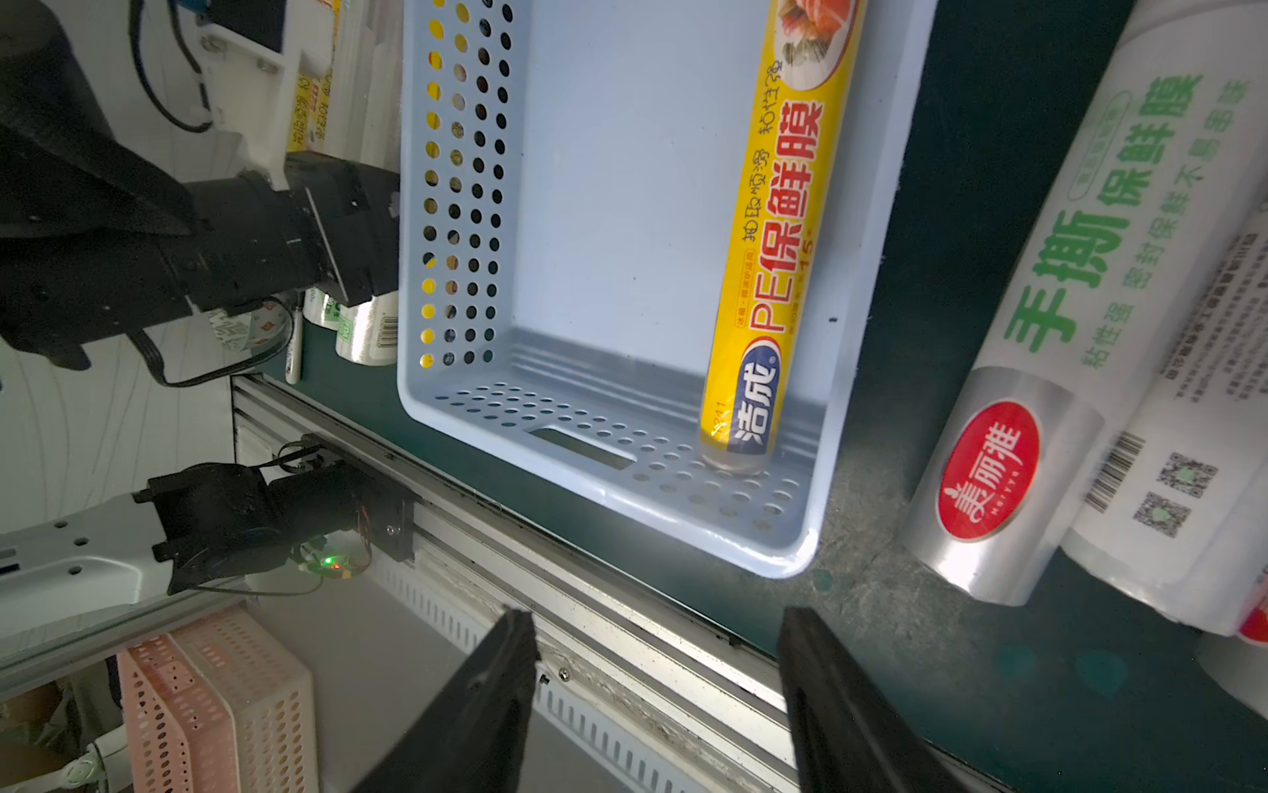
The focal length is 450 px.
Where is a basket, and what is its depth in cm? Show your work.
Location: (218, 689)
Edge pixels: (124, 710), (312, 697)
Size in pixels = √((312 − 124)² + (710 − 697)²) = 188 px
Real size ≈ 22.8 cm
Distance = focal length × real size ÷ size in pixels = 450 × 22.8 ÷ 188 = 54.6 cm
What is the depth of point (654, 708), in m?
0.30
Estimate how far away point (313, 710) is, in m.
0.58
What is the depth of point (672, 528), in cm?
18.7
